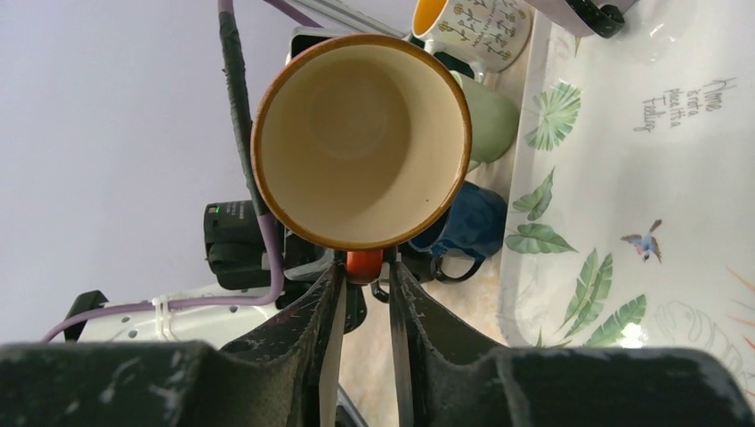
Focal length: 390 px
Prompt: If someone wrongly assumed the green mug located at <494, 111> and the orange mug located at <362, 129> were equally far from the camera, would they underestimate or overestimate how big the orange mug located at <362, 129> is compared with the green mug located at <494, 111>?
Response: overestimate

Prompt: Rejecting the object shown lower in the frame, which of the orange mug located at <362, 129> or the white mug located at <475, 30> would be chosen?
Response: the white mug

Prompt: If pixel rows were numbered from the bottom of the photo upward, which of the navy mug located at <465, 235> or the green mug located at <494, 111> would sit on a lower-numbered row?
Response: the navy mug

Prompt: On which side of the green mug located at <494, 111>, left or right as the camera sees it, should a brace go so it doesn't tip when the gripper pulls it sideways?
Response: left

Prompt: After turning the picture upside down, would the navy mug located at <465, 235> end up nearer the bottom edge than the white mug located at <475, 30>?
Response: no

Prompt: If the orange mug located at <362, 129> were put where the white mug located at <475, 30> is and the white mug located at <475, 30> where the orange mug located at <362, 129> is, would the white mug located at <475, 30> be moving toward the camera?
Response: yes

